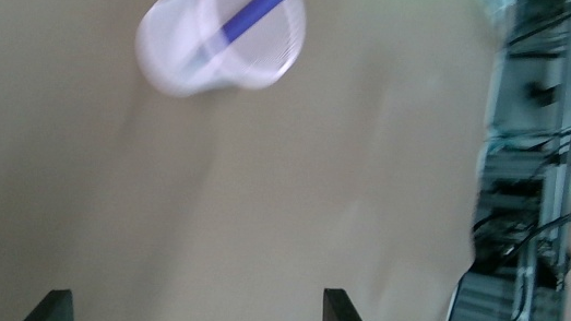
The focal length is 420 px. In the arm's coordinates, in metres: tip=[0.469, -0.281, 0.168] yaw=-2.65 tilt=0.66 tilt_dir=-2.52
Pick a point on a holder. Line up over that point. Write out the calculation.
Holder: pixel (185, 40)
Going straight down, the gripper lands at: (62, 225)
Error right in the image ≈ 0.069 m
Error up in the image ≈ 0.130 m
Image right, in the arm's axes = (cos(yaw), sin(yaw)) = (cos(-2.65), sin(-2.65)) = (-0.882, -0.472)
Image up, in the arm's axes = (-sin(yaw), cos(yaw)) = (0.472, -0.882)
Move = error right × image right + error up × image up = 0.069 × (-0.882, -0.472) + 0.130 × (0.472, -0.882) = (0.001, -0.147) m
Goal = tip + move = (0.469, -0.281) + (0.001, -0.147) = (0.470, -0.428) m
Length of the move = √(0.001² + (-0.147)²) = 0.147 m
Lined up before the move (within 0.02 m)? 0.147 ≥ 0.02, so no
